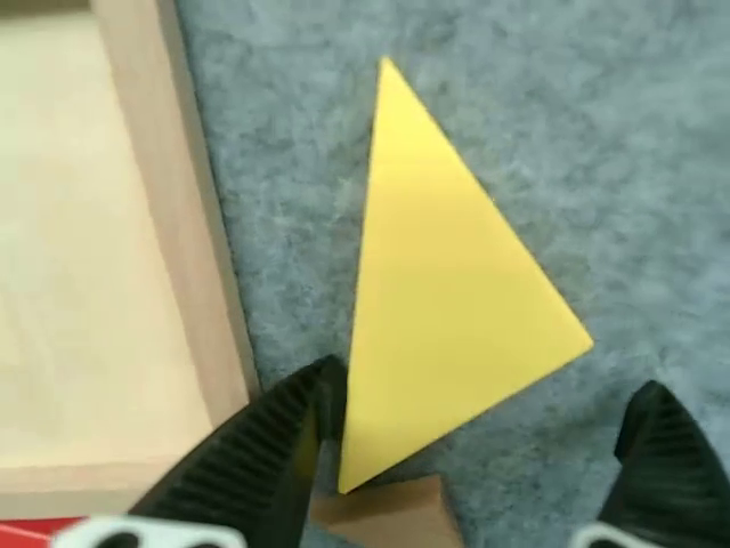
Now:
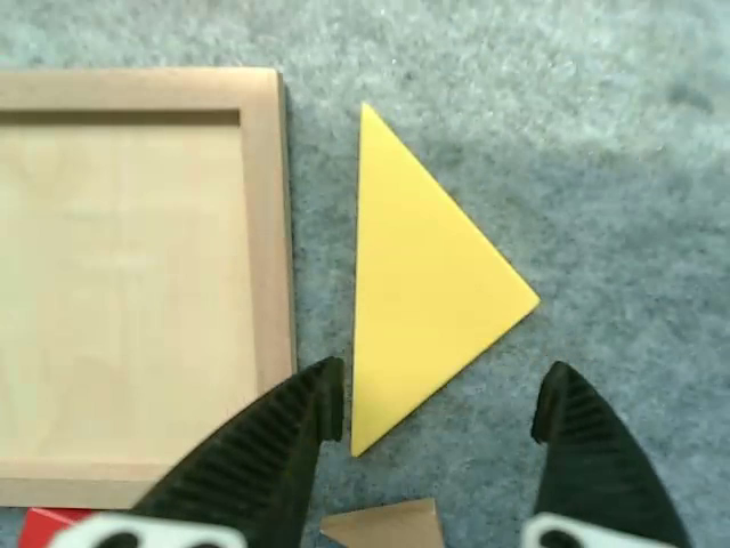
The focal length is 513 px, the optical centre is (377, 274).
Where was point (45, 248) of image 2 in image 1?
out of view
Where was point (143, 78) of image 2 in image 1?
out of view
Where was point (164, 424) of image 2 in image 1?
[98, 424]
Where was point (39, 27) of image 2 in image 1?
out of view
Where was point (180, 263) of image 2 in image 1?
[61, 229]
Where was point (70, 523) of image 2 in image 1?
[17, 534]
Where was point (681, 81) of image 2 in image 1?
out of view
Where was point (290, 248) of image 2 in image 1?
[214, 197]
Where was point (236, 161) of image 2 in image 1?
[104, 68]
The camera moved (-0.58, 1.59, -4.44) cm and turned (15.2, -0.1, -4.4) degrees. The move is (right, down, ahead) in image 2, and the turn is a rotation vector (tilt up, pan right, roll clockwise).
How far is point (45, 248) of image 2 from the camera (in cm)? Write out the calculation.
Same point in image 1: out of view, so can't triangulate
Estimated depth ≈ 14.2 cm
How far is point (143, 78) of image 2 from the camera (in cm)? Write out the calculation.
Same point in image 1: out of view, so can't triangulate
Estimated depth ≈ 12.6 cm
